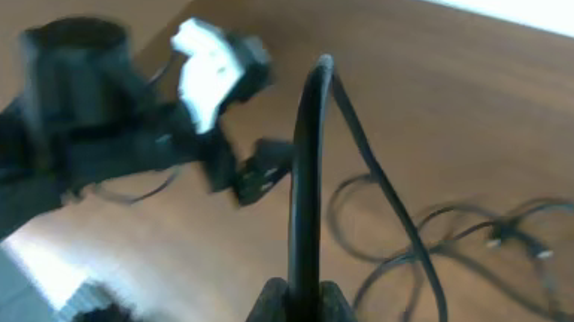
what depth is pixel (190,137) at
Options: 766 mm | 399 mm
399 mm
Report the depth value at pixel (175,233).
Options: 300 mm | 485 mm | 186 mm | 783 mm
783 mm
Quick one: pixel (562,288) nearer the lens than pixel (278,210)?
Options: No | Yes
Yes
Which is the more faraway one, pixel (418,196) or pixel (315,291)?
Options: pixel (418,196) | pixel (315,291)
pixel (418,196)
